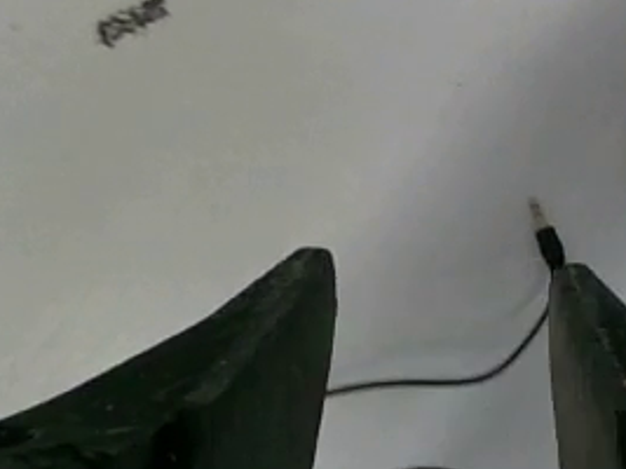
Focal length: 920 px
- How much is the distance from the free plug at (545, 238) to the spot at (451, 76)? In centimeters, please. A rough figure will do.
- Approximately 7 centimetres.
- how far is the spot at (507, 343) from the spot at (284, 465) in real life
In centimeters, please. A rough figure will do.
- Approximately 24 centimetres.
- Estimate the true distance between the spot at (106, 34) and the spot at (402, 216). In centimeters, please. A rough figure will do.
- Approximately 13 centimetres.
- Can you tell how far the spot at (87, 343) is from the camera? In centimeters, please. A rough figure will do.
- Approximately 35 centimetres.
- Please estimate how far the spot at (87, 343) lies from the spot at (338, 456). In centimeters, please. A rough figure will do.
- Approximately 10 centimetres.
